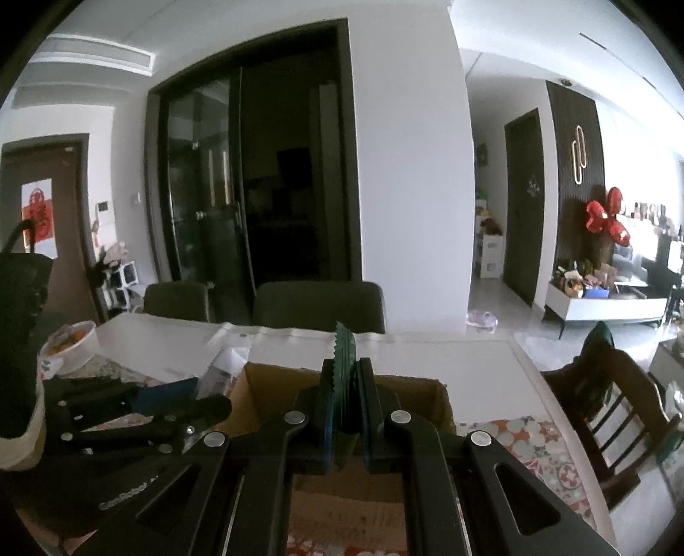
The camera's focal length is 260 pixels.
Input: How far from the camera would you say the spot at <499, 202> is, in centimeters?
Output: 299
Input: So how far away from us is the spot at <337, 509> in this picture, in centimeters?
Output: 13
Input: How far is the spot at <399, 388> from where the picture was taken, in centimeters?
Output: 26
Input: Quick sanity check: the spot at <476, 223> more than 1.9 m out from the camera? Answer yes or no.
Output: yes
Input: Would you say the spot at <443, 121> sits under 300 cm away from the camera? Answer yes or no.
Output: yes
